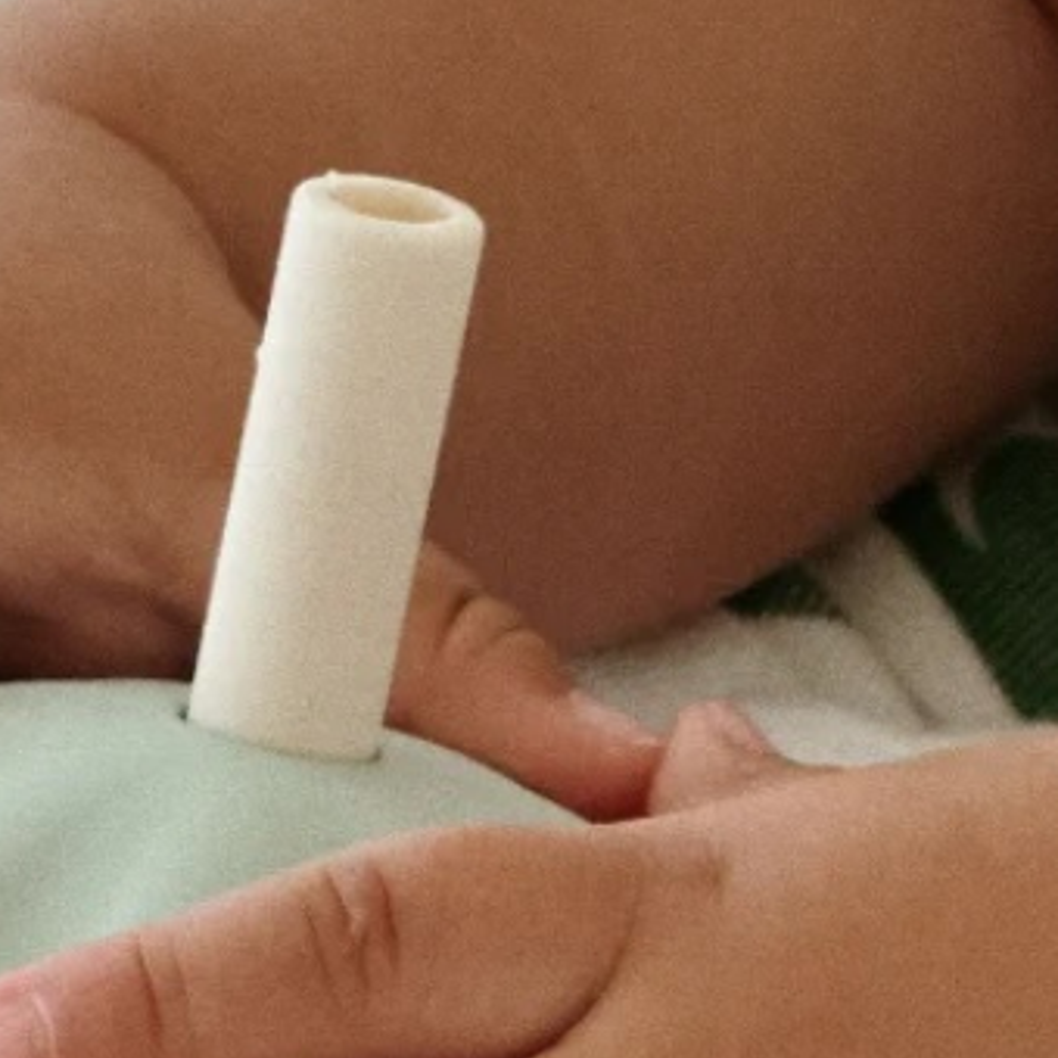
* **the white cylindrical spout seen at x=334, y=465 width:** 14 millimeters.
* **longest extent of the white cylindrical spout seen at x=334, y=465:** 41 millimeters.
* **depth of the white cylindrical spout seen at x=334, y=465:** 442 millimeters.
